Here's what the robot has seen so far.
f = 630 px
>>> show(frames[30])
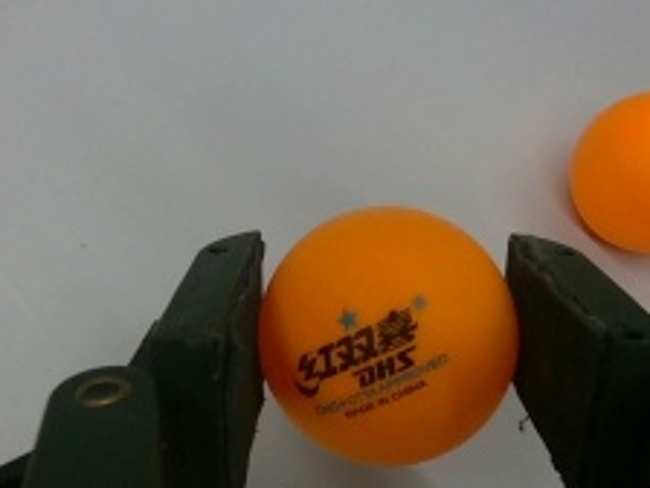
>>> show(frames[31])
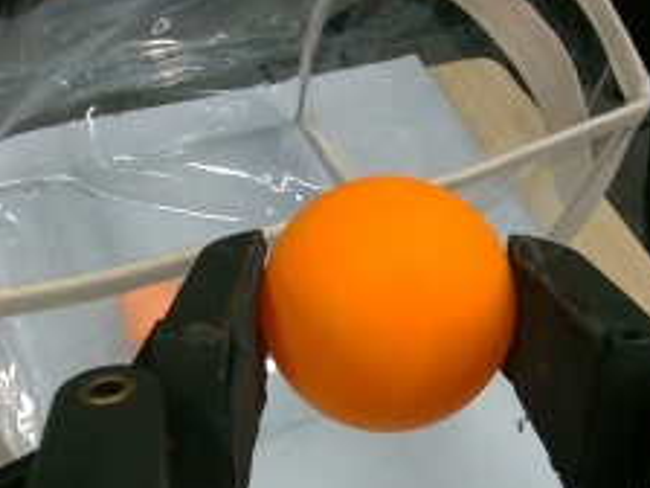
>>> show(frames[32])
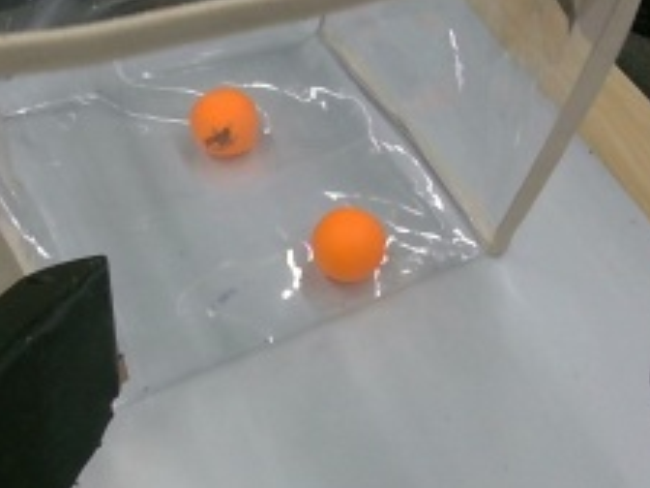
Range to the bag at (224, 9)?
Approximately 14.8 cm.

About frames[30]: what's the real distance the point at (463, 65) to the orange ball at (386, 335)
approx 14.0 cm

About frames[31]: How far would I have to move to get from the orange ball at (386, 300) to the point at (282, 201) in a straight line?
Roughly 33.9 cm.

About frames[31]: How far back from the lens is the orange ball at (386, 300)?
It's roughly 8.5 cm from the lens.

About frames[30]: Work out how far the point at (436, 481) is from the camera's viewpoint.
The depth is 13.7 cm.

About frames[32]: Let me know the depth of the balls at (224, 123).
About 38.7 cm from the camera.

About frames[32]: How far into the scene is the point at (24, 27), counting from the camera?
Depth: 34.1 cm.

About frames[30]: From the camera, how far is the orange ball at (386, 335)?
Looks like 6.9 cm.

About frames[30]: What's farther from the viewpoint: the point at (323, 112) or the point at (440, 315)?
It's the point at (323, 112).

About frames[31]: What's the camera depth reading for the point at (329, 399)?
Depth: 8.9 cm.

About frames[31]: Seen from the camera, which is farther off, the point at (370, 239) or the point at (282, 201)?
The point at (282, 201) is the farther one.

